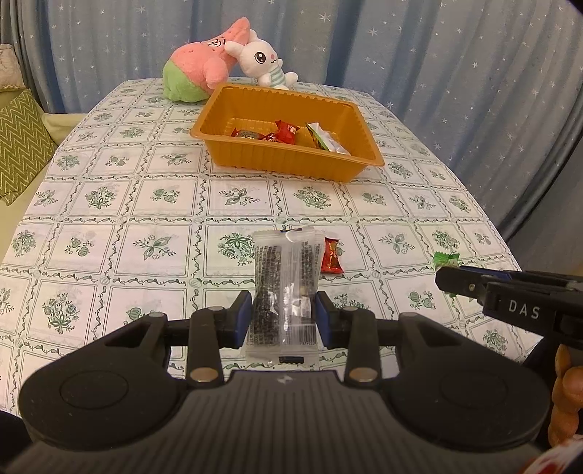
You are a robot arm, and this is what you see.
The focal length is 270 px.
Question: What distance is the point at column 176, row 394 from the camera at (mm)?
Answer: 51mm, roughly.

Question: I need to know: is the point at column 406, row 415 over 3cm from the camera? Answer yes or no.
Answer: yes

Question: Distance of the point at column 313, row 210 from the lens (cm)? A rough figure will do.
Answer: 36cm from the camera.

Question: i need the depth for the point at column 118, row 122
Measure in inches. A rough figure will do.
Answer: It's about 17in away.

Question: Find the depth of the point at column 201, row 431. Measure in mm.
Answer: Approximately 41mm.

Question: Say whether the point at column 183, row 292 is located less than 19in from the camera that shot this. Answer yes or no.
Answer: yes

